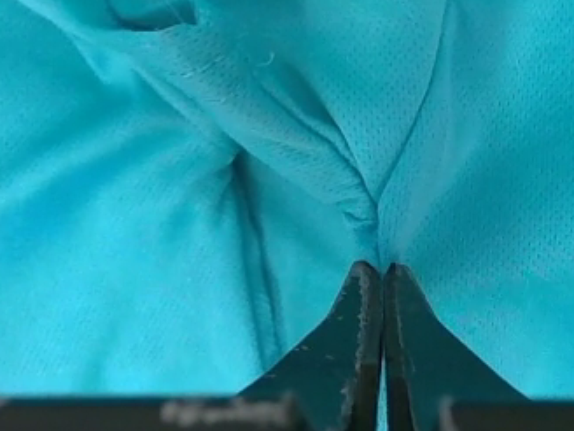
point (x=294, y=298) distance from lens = 7 in
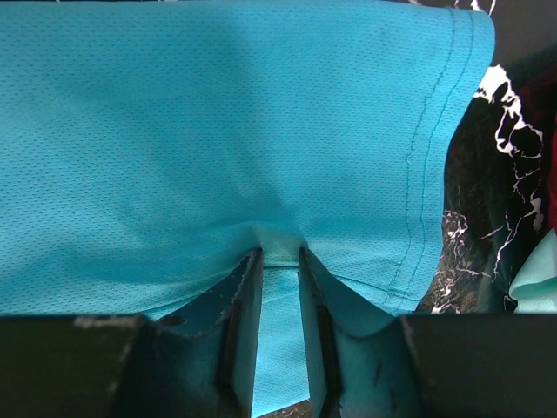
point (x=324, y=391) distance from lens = 3 in
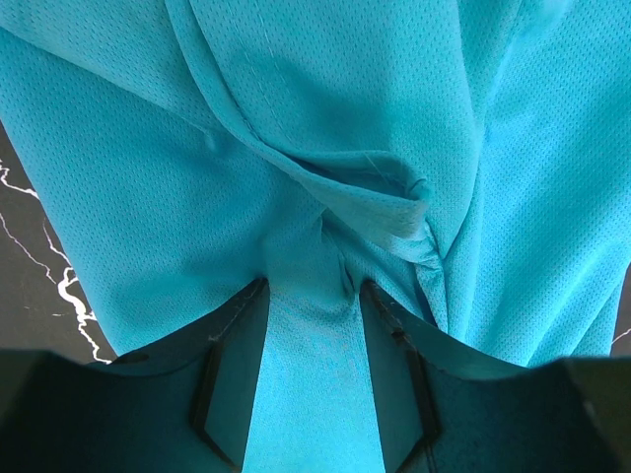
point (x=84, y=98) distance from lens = 4 in
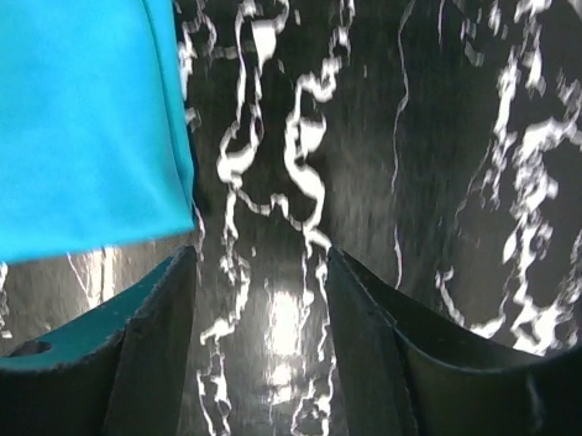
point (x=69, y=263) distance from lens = 11 in
